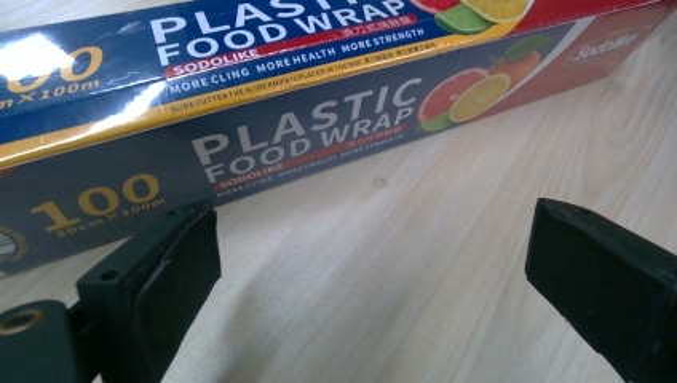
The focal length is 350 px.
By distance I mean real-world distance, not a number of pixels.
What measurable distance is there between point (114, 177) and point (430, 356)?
11.6 cm

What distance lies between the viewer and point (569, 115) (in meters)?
0.17

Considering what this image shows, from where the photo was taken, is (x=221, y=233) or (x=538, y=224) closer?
(x=538, y=224)

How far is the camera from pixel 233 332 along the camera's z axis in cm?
11.6

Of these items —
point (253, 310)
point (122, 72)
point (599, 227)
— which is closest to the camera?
point (599, 227)

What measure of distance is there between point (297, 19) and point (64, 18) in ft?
0.48

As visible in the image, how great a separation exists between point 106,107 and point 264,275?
0.237ft

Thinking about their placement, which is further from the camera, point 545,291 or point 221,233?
point 221,233

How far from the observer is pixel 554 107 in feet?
0.58

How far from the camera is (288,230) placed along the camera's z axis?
0.442 feet

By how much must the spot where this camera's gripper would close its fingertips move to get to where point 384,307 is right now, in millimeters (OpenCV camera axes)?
(6, 35, 12)

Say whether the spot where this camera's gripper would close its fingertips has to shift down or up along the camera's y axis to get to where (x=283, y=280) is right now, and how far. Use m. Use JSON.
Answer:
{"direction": "down", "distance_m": 0.026}

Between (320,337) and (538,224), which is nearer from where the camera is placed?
(538,224)

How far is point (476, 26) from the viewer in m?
0.12

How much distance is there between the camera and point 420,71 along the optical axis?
12.1cm

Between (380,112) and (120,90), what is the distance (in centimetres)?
8.4

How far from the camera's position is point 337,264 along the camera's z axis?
0.426 feet

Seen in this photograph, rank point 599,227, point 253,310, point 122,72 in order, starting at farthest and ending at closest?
point 253,310 > point 122,72 > point 599,227

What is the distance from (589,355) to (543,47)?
0.12 meters

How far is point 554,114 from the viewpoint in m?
0.17

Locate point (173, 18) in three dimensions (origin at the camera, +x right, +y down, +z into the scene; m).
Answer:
(-0.053, -0.056, 0.110)

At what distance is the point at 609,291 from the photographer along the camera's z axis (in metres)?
0.07

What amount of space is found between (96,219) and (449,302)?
0.411 ft

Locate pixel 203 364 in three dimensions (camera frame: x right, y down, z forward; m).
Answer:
(-0.043, 0.056, 0.111)

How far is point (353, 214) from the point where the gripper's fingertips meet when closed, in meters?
0.03

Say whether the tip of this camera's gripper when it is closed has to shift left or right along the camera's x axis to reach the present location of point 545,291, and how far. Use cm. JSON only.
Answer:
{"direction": "right", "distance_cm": 4.2}

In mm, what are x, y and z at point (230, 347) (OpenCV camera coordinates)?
(-35, 52, 114)
